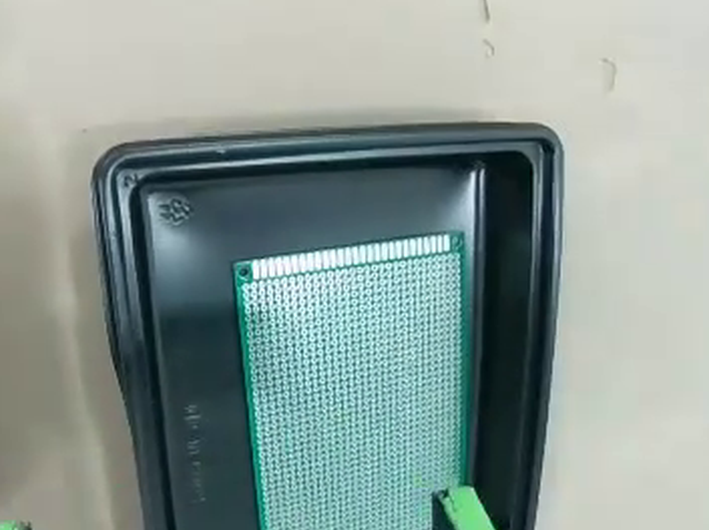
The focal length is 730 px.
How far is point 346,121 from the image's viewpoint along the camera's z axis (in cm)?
22.6

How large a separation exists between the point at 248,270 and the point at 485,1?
122 mm

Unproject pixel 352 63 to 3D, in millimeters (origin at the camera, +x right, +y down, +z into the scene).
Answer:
(0, -63, 223)

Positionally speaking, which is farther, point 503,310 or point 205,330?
point 503,310

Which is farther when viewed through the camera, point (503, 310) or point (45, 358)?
point (503, 310)

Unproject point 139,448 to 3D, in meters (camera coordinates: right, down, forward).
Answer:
(-0.063, 0.054, 0.203)

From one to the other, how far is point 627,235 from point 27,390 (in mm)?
228

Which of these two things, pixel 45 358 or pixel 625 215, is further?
pixel 625 215

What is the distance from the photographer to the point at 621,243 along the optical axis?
0.278 m

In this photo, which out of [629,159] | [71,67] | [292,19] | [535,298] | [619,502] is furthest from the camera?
[619,502]

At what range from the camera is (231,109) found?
21.2 cm

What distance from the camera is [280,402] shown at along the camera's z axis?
0.776 feet

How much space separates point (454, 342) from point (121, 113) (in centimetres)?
13.7

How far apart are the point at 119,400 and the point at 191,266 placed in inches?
1.92

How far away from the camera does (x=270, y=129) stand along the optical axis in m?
0.218

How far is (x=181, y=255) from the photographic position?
0.215 meters

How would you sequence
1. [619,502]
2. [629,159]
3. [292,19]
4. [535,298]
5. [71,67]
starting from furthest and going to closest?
1. [619,502]
2. [629,159]
3. [535,298]
4. [292,19]
5. [71,67]

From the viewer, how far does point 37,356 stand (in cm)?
20.4

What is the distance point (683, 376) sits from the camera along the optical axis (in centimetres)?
30.8

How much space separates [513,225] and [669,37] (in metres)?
0.116

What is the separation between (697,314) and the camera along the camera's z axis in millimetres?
303

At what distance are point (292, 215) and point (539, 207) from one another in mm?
79

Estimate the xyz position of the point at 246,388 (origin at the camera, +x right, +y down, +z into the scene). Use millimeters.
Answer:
(-35, 40, 231)
